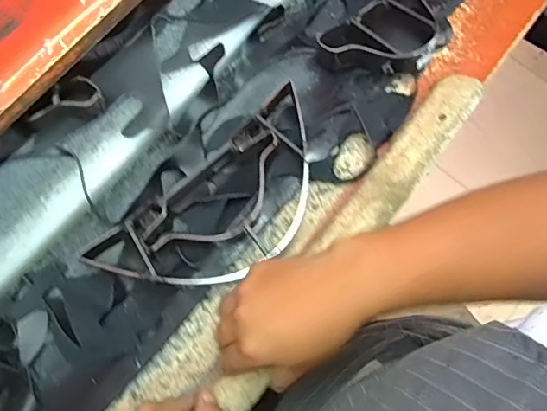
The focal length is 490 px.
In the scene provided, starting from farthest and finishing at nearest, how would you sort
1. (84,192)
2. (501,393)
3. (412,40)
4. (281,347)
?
(412,40) → (84,192) → (281,347) → (501,393)

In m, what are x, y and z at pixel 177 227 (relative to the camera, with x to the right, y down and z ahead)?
(-0.098, 0.020, 0.480)

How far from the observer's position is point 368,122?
497mm

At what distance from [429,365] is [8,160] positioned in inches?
15.51

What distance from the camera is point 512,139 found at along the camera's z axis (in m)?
1.724

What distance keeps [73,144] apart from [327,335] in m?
0.294

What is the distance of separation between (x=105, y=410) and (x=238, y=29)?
0.384m

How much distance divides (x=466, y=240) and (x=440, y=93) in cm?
20.8

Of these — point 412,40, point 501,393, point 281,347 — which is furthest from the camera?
point 412,40

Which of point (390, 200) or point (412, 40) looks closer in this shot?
point (390, 200)

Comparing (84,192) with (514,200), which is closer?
(514,200)

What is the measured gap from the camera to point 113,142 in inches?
17.89

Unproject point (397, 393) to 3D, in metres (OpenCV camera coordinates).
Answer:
(0.062, 0.097, 0.272)

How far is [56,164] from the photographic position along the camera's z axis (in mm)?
444

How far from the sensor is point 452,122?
48.4 centimetres

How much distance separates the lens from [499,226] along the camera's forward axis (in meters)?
0.344

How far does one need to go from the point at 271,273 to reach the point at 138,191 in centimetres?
19.1

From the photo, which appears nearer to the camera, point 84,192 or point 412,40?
point 84,192

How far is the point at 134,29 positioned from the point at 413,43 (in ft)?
0.947

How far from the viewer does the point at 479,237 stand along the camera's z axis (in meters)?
0.345

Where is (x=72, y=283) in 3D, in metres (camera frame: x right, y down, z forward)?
(-0.196, 0.074, 0.452)

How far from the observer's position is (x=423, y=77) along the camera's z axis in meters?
0.538

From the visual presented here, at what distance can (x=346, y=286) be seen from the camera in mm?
338
